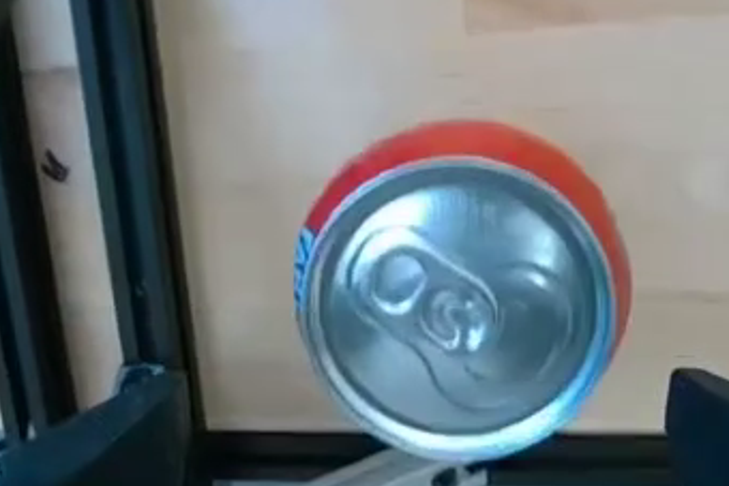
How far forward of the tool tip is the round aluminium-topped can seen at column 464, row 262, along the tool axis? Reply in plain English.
The axial distance from the jaws to the round aluminium-topped can seen at column 464, row 262 is 0.018 m.
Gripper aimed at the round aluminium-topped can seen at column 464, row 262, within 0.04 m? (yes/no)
yes
